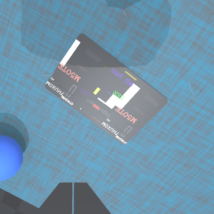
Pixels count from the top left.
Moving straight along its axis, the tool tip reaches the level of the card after 3.9 in.
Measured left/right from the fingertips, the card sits 1.0 in right.
